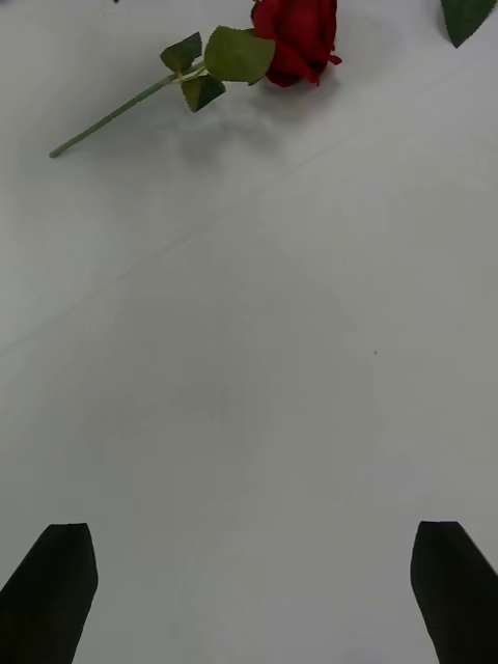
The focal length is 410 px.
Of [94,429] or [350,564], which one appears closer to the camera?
[350,564]

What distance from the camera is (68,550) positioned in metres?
0.094

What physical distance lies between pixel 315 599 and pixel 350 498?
0.062 m

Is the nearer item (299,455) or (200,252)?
(299,455)

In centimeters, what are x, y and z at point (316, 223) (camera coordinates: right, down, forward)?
(5.5, -8.2, 30.5)

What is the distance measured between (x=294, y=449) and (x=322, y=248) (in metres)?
0.144

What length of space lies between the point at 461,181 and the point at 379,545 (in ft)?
0.790

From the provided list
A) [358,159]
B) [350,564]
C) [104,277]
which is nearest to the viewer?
[350,564]

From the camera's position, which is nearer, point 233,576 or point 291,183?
point 233,576

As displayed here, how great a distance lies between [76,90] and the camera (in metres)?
0.452

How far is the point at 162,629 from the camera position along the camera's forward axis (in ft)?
0.884

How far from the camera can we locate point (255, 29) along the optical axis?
299 millimetres

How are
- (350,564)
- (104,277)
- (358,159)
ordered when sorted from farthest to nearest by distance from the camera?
(104,277), (358,159), (350,564)

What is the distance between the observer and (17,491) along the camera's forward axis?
0.341 metres

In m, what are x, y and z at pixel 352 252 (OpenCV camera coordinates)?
(0.077, -0.057, 0.289)

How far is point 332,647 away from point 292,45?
15.77 inches

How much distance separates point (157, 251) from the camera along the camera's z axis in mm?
352

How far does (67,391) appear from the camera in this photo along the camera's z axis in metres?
0.348

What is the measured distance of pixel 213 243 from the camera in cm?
33.3

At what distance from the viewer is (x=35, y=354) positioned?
37.2cm

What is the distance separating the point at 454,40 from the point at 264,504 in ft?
1.189

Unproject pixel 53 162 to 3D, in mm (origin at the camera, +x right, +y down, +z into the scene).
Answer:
(-204, -184, 434)

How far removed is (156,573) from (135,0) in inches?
22.62
